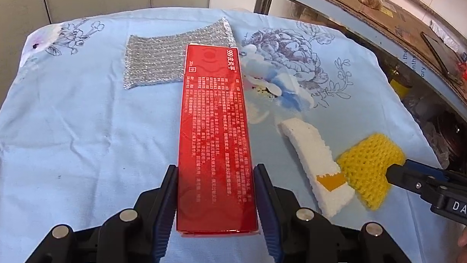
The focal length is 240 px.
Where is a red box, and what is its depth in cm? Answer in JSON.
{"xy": [216, 202], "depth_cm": 11.1}
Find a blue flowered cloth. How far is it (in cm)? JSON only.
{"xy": [76, 145], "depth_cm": 17.9}
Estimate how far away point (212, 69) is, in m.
0.163
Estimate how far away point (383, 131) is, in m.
0.237
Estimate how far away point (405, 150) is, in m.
0.219
